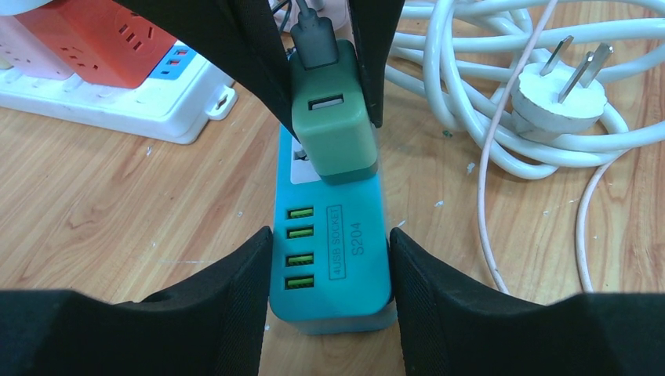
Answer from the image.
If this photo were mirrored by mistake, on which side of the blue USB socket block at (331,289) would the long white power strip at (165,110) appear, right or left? Right
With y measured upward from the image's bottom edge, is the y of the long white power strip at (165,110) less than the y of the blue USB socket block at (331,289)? No
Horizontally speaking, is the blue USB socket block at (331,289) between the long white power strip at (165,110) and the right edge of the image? Yes
